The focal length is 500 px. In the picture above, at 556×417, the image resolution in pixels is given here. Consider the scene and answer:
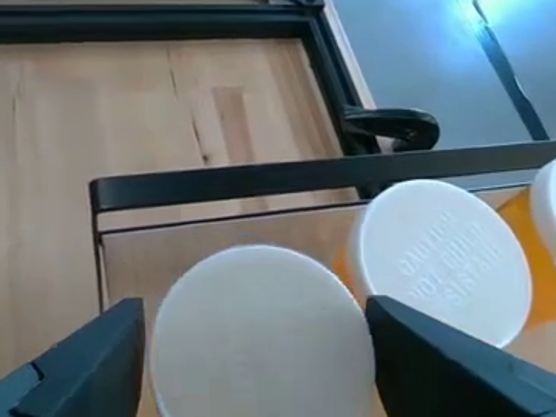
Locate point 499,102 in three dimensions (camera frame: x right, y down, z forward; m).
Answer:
(0.765, -0.367, 1.867)

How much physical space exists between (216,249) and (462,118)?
1.75 meters

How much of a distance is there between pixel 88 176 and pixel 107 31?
0.13 m

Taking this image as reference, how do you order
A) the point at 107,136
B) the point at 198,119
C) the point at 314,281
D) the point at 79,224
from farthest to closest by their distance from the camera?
the point at 198,119
the point at 107,136
the point at 79,224
the point at 314,281

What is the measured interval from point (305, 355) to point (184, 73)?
0.34m

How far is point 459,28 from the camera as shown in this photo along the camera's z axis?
2.00 m

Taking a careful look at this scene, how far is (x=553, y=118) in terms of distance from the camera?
191.0 centimetres

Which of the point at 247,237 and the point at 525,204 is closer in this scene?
the point at 525,204

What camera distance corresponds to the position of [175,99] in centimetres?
38.1

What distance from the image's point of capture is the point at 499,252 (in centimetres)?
12.9

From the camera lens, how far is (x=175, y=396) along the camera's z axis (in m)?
0.09

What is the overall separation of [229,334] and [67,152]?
0.935 ft

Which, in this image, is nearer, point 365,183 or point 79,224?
point 365,183

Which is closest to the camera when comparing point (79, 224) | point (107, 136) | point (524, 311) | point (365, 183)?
point (524, 311)

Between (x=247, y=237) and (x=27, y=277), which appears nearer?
(x=247, y=237)

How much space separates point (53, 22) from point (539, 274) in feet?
1.19

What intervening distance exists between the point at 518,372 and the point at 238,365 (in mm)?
44

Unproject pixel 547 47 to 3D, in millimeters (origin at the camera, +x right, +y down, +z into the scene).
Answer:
(1032, -622, 2097)

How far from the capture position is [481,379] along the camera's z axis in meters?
0.07

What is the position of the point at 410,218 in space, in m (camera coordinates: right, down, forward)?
(0.031, 0.003, 0.126)

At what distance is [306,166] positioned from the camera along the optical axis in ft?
0.54

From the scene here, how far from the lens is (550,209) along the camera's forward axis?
14.2 cm

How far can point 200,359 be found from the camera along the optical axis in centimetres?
8.9
